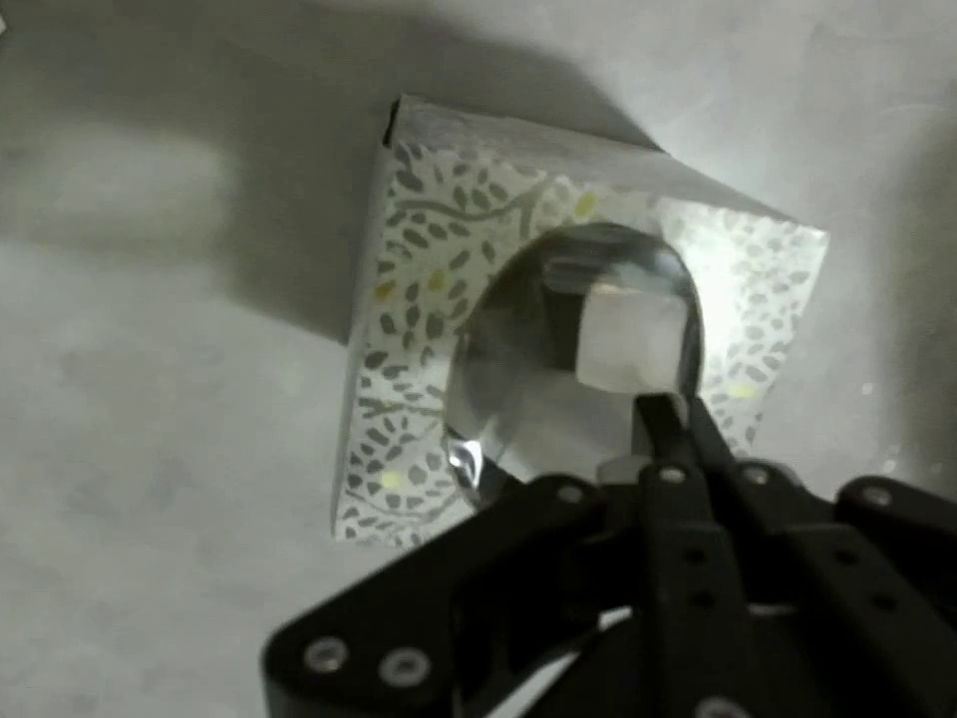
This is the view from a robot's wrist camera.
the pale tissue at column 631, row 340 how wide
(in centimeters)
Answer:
2.5 centimetres
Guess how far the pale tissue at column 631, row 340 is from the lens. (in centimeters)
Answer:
16.9 centimetres
